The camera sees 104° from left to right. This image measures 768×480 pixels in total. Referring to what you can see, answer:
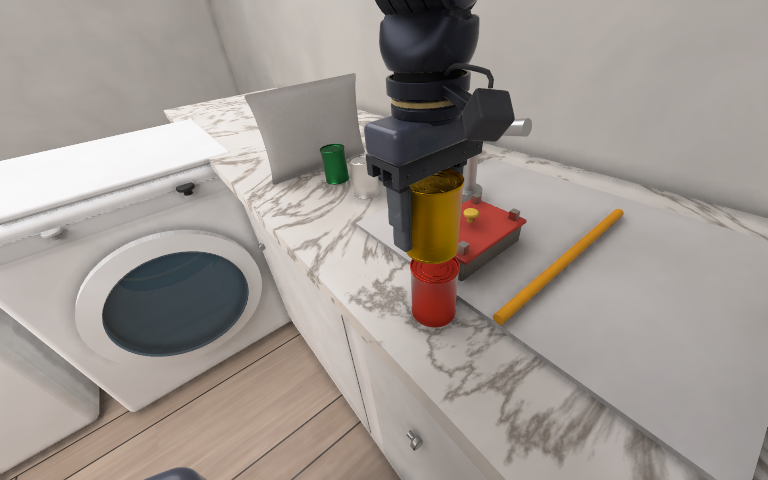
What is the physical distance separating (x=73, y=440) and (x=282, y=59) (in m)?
2.010

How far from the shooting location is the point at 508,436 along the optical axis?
298 millimetres

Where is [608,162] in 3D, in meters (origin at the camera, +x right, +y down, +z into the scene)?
(0.510, -0.176, 0.690)

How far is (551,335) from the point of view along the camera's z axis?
1.224 ft

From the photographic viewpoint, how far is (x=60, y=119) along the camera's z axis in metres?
2.119

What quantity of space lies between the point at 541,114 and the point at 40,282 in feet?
4.740

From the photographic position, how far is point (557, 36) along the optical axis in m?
0.665

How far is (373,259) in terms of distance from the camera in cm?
52.9

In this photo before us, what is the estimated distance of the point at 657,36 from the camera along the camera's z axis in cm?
54.6

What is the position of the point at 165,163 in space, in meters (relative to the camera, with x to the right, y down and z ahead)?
(-0.713, -0.249, 0.990)

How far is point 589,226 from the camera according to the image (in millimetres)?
541

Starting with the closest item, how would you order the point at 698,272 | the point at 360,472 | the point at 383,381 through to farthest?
the point at 698,272 < the point at 383,381 < the point at 360,472

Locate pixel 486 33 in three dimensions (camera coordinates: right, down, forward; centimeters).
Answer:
(26.4, -53.2, 78.2)

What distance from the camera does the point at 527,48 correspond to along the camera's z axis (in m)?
0.722

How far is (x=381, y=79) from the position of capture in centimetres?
117.0

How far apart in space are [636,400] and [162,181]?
47.11 inches

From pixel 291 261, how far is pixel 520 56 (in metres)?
0.794

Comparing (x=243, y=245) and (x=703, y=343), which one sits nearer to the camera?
(x=703, y=343)

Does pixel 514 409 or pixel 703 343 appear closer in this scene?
pixel 514 409

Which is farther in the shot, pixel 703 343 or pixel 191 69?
pixel 191 69

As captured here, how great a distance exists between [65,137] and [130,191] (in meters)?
2.060

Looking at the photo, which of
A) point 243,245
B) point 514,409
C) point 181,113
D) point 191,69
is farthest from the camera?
point 191,69

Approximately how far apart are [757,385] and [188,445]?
1502 mm
